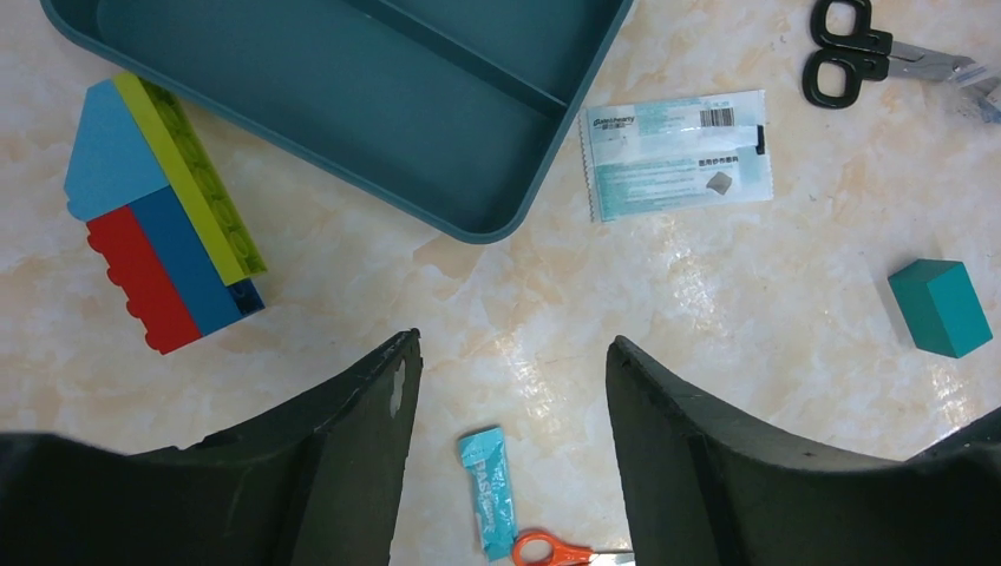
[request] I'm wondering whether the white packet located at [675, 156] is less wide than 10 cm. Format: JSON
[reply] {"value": true}
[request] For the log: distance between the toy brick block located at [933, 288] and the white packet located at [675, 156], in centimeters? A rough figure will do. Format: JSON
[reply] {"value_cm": 16}
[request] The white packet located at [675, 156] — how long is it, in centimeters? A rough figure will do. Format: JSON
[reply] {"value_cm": 10}
